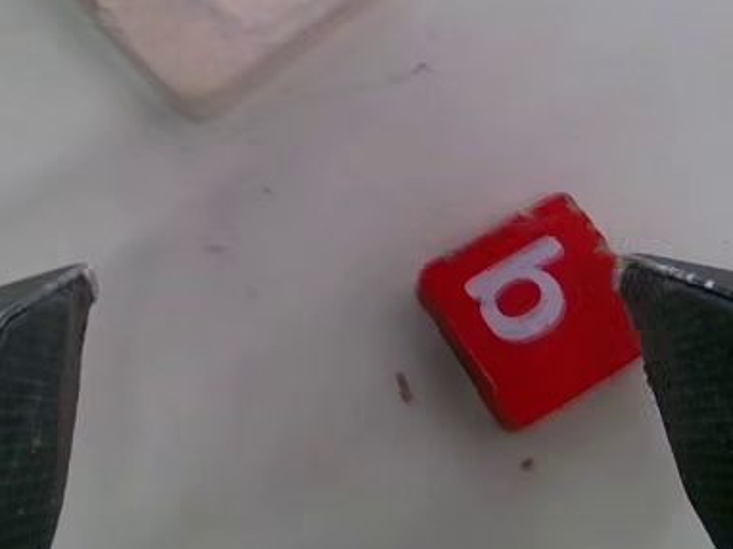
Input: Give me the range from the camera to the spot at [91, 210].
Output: Approximately 135 mm
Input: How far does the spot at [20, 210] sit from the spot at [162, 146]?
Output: Approximately 29 mm
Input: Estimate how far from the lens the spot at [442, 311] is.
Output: Approximately 126 mm
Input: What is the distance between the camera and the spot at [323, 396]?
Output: Approximately 127 mm
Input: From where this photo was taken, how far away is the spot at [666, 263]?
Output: Approximately 99 mm
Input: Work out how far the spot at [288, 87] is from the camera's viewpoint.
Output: Approximately 145 mm
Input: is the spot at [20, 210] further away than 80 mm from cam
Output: Yes
